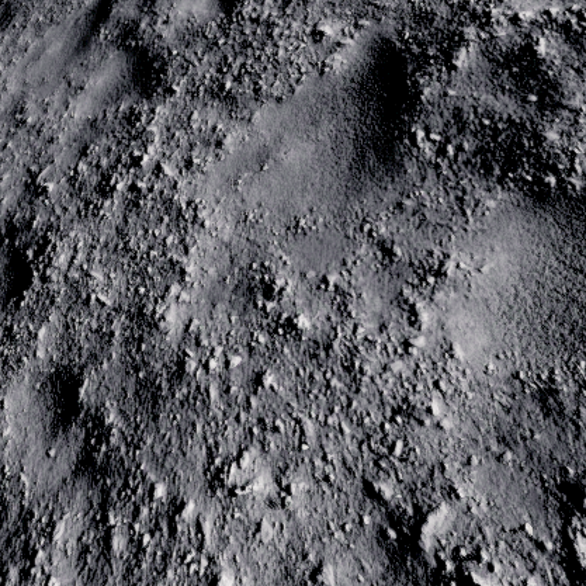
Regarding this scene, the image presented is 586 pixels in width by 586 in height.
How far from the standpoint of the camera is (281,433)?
2185mm

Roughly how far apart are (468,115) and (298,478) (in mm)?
2139

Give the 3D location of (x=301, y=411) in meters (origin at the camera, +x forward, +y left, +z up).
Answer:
(2.20, -0.03, -0.56)

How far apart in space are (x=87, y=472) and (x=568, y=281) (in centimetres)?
258

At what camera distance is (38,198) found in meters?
3.83

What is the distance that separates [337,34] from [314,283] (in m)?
2.06

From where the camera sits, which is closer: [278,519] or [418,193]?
[278,519]

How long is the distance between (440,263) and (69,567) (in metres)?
2.41

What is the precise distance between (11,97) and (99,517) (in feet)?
16.2

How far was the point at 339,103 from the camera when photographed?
9.84 feet

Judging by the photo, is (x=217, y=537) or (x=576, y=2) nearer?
(x=217, y=537)

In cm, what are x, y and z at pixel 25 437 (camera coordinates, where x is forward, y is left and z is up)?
(271, 167, -90)

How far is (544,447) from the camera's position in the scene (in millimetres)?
1821

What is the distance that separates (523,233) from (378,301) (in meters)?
0.73

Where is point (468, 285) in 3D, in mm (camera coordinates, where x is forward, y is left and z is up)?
(2182, -814, 37)

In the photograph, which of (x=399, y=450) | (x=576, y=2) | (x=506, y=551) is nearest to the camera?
(x=506, y=551)

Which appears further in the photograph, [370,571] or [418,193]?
[418,193]

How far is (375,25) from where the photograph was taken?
10.5 ft

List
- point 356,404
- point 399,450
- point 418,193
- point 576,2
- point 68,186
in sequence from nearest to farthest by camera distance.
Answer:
point 399,450
point 356,404
point 418,193
point 576,2
point 68,186

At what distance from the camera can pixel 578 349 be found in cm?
192

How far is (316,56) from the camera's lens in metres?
3.29

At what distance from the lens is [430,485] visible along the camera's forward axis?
1893 millimetres

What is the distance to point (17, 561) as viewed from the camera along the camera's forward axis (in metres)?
2.37
